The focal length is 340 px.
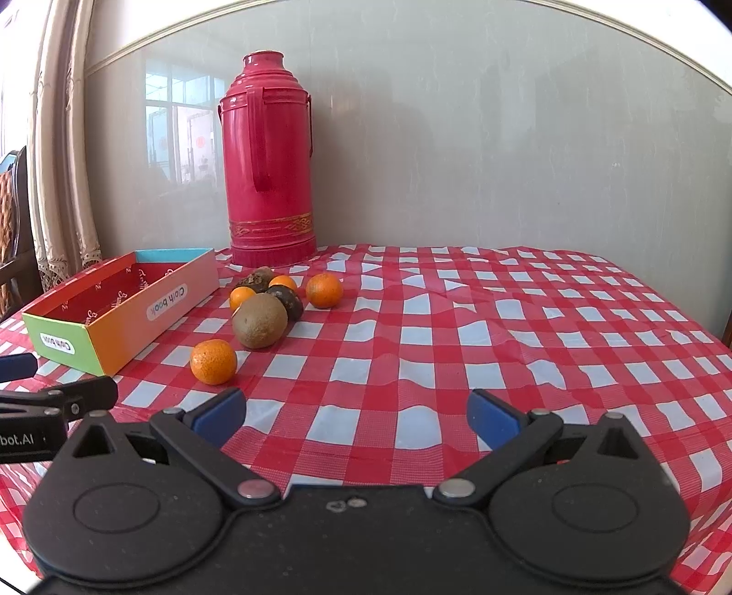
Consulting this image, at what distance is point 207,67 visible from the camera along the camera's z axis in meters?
0.521

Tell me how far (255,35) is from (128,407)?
67.4cm

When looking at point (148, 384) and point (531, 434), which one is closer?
point (531, 434)

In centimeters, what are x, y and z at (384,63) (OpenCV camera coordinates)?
(5.0, -44.3, 49.6)

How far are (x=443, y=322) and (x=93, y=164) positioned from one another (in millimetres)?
913

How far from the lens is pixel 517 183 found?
1.822 ft

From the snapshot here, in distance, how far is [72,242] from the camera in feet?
2.039

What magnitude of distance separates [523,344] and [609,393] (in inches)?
3.78

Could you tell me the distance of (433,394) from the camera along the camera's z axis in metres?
0.239

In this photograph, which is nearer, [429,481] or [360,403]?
[429,481]

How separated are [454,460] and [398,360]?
0.352 ft

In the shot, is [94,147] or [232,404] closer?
[232,404]

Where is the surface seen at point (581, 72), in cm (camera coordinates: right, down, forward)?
(43.7, -46.4, 43.1)

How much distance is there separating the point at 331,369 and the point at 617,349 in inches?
11.06

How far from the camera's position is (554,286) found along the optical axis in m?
0.421

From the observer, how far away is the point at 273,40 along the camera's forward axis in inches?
19.34

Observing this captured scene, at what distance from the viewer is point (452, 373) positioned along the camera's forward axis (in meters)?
0.262

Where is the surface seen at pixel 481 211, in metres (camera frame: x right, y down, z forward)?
(0.231, -0.183, 0.587)

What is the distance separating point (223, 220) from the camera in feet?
2.153

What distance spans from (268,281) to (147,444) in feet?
1.207

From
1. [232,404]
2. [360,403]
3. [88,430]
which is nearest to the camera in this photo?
[88,430]

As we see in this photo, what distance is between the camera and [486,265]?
0.494 metres

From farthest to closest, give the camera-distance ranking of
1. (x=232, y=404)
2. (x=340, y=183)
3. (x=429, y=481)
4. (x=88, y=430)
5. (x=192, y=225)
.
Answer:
(x=192, y=225) → (x=340, y=183) → (x=429, y=481) → (x=232, y=404) → (x=88, y=430)
